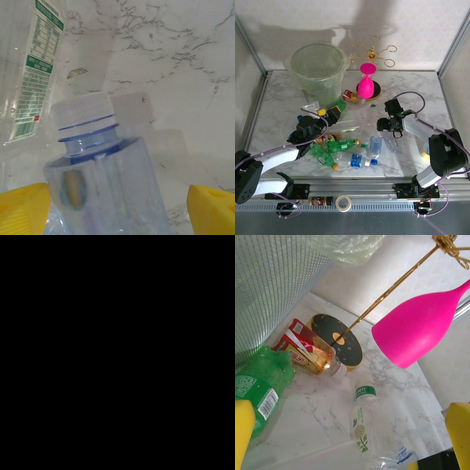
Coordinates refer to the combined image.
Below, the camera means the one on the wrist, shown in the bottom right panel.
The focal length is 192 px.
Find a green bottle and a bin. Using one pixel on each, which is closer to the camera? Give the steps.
Green bottle: at (255, 382), depth ≈ 20.4 cm
Bin: at (241, 284), depth ≈ 13.7 cm
Compare the depths: 13.7 < 20.4
Closer: bin
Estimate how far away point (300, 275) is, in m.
0.161
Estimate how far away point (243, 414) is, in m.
0.089
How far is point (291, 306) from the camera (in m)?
0.206
